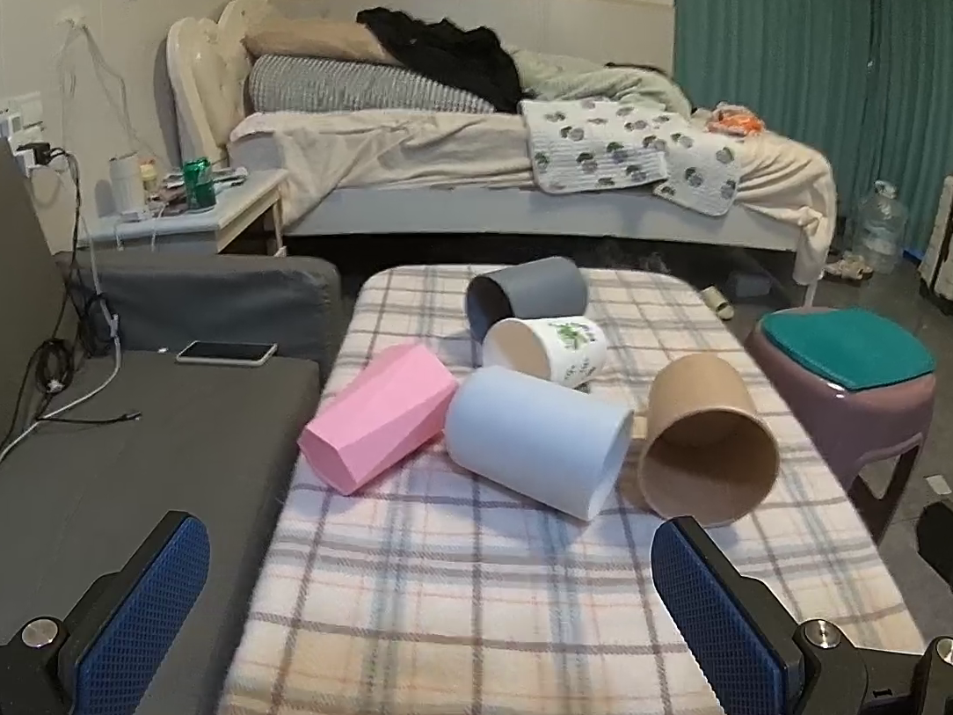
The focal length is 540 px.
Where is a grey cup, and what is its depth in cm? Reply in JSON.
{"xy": [524, 295], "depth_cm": 44.9}
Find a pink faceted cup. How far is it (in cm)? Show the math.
Location: (379, 419)
Opposite edges: (317, 476), (444, 365)
Apparent size = √((444 − 317)² + (476 − 365)²) = 169 px
Real size ≈ 10.9 cm
Depth = focal length × real size / apparent size = 540 × 10.9 / 169 = 34.8 cm
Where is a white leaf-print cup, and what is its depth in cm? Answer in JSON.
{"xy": [550, 350], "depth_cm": 36.7}
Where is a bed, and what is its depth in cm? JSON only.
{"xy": [537, 150], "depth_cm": 142.5}
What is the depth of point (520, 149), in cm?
145.1
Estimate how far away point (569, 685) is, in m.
0.22
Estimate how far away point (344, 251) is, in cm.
170.5
